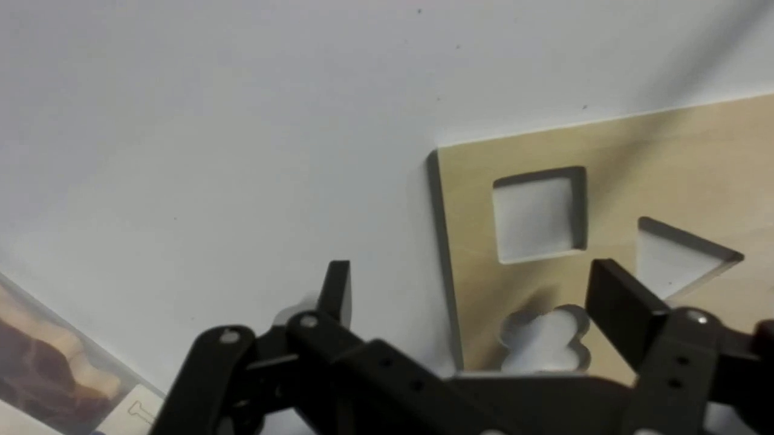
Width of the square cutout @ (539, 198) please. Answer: Approximately 35 millimetres.
